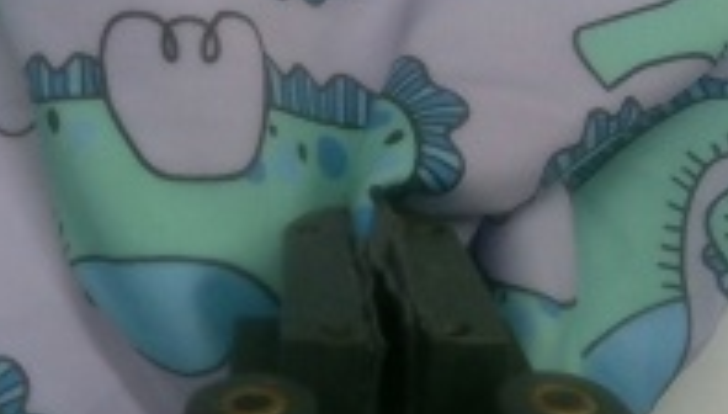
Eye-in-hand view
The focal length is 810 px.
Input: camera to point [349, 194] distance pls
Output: 101 millimeters
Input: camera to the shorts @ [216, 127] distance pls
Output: 90 millimeters
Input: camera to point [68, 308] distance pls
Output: 115 millimeters
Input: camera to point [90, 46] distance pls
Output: 87 millimeters
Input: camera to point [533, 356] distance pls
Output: 97 millimeters
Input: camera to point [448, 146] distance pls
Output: 96 millimeters
